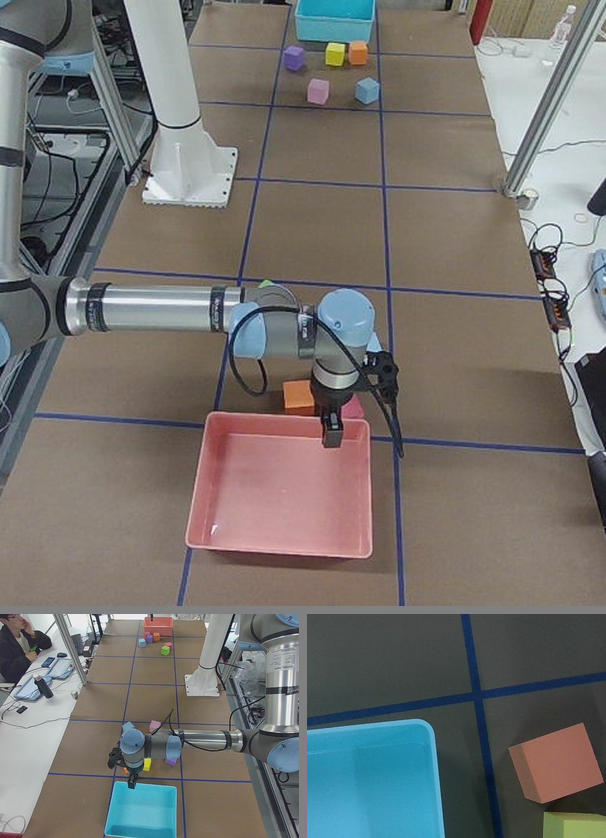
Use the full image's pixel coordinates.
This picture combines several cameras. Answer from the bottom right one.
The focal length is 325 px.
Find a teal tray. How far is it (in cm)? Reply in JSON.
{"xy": [341, 825], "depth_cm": 37.4}
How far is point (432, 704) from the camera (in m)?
0.373
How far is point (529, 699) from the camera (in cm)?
36.8
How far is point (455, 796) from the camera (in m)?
0.372
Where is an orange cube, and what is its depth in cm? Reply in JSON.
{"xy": [555, 762], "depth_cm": 31.4}
